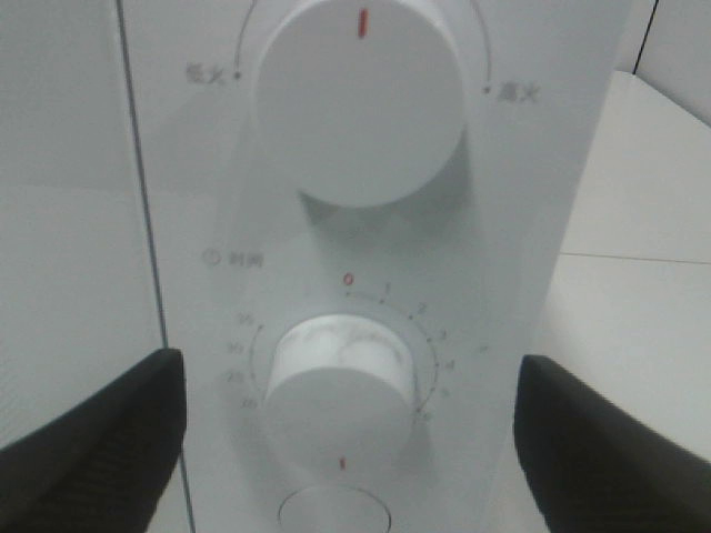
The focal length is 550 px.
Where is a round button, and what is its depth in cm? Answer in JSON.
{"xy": [332, 513], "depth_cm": 17.4}
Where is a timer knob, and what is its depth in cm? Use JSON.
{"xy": [339, 384], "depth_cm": 12.3}
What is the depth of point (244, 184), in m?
0.117
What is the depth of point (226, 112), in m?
0.109
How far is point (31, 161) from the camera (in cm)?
11.7
